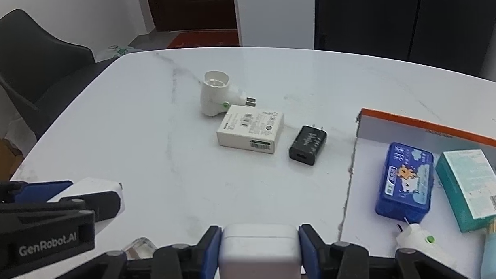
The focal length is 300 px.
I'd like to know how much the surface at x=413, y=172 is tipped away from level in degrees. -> About 2 degrees.
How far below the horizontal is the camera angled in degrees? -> About 44 degrees.
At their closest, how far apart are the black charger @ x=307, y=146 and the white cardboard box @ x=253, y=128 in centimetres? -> About 1.8 cm.
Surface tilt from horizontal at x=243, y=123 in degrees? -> About 1 degree.
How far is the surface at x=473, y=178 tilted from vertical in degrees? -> About 89 degrees.
